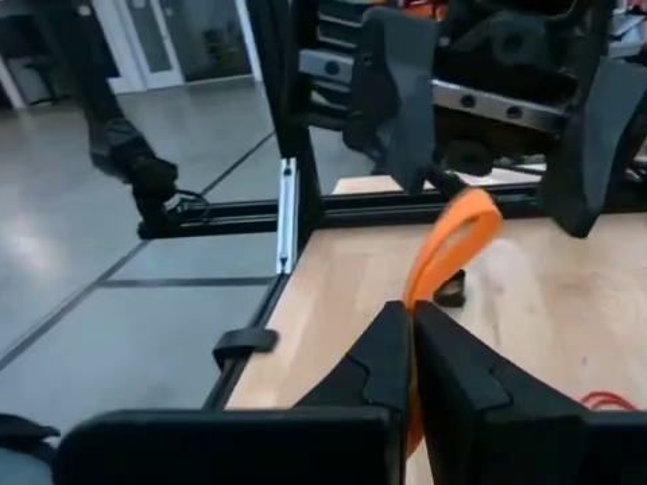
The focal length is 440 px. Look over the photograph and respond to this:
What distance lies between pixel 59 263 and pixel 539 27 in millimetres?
2990

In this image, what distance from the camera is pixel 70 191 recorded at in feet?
12.729

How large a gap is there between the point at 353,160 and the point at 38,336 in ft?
6.918

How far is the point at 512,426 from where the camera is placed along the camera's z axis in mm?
48

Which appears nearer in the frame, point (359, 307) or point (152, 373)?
point (359, 307)

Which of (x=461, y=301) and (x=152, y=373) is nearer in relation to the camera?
(x=461, y=301)

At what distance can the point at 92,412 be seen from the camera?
156.7 centimetres

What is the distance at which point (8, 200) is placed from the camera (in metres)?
3.915

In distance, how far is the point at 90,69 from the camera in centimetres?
57.9

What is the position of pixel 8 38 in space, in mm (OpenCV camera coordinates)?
(-3691, -2410, 5497)

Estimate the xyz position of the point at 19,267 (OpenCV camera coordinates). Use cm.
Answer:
(-178.5, 14.8, 273.8)

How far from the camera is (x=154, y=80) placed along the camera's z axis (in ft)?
17.894

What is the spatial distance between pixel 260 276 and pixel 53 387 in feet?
2.989

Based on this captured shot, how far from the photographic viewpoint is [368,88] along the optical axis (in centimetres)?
17.6

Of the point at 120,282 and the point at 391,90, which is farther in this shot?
the point at 120,282

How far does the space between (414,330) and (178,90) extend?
5983 mm

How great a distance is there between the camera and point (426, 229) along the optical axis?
57.0 centimetres
